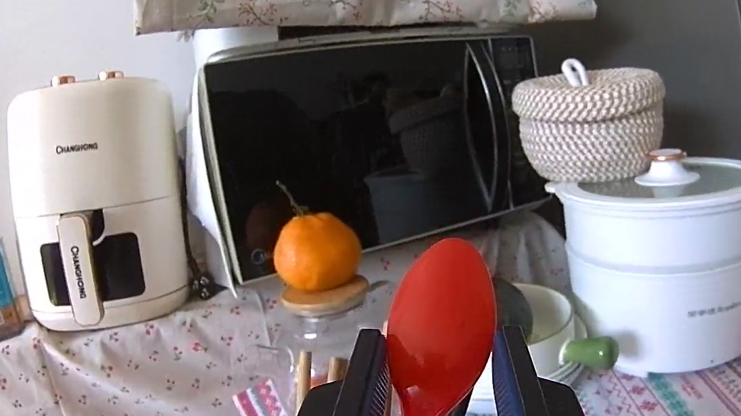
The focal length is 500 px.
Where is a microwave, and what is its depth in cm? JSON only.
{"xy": [384, 131], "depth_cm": 59.7}
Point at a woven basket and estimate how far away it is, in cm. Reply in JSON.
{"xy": [587, 125], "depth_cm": 47.7}
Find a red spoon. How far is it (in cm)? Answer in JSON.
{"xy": [440, 329], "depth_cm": 11.7}
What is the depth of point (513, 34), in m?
0.68
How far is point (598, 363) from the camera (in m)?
0.40
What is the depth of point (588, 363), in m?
0.40
